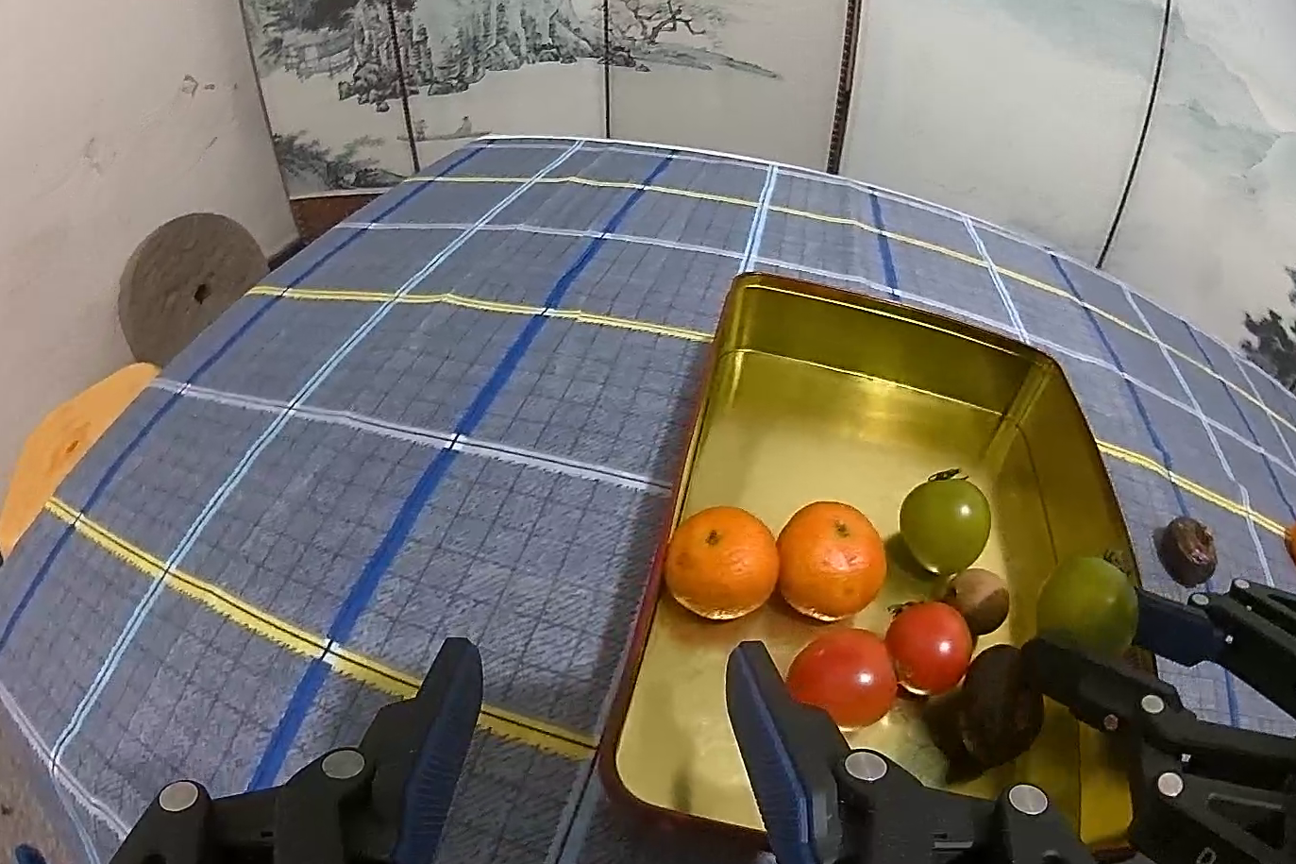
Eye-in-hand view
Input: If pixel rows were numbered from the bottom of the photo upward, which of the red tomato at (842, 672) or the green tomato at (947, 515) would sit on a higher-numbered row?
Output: the green tomato
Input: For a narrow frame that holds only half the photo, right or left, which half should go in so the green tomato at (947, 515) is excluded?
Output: left
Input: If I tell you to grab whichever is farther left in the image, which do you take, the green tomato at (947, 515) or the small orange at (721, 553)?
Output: the small orange
